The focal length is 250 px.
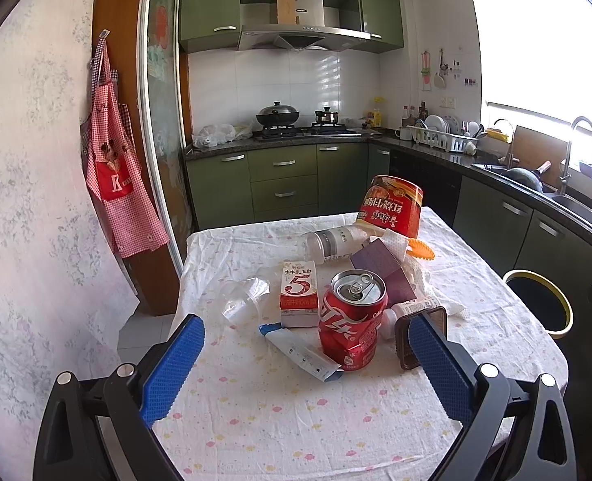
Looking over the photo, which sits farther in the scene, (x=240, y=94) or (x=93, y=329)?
(x=240, y=94)

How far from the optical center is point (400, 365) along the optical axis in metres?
0.266

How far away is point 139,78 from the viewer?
2.221 feet

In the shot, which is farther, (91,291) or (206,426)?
(91,291)

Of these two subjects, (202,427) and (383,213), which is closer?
(202,427)

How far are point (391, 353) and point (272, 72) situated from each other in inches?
84.15

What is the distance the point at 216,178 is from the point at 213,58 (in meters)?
1.087

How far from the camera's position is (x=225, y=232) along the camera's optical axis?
1.815 feet

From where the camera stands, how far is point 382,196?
1.429ft

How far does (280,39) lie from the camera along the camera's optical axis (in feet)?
4.699

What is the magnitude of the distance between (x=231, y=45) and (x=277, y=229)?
182.7 centimetres

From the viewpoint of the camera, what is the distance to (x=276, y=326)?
0.328 meters

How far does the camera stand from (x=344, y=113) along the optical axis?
204.5 centimetres

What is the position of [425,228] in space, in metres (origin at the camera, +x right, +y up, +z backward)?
(0.318, 0.031, -0.561)

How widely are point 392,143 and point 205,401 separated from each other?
1.596 m

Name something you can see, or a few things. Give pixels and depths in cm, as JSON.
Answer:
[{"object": "cola can", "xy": [354, 318], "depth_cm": 22.1}]

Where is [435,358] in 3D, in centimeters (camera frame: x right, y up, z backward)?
(5.5, -4.6, -8.0)

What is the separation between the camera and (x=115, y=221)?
85.3 cm
